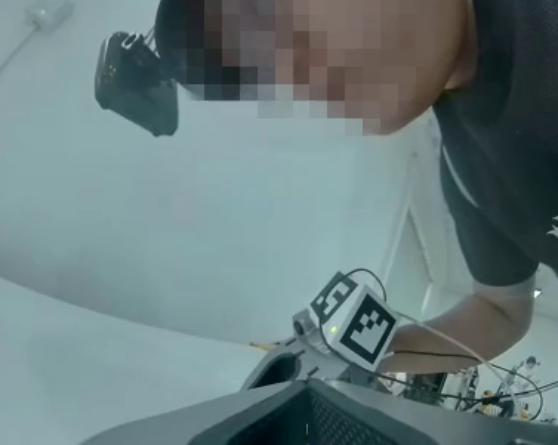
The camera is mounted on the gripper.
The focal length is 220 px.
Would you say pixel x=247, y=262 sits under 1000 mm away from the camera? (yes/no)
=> yes
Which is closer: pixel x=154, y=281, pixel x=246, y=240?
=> pixel x=154, y=281
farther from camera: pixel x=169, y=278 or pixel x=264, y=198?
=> pixel x=264, y=198
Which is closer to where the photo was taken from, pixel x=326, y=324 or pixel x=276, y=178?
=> pixel x=326, y=324
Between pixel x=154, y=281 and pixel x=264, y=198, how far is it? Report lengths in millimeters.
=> 380 mm
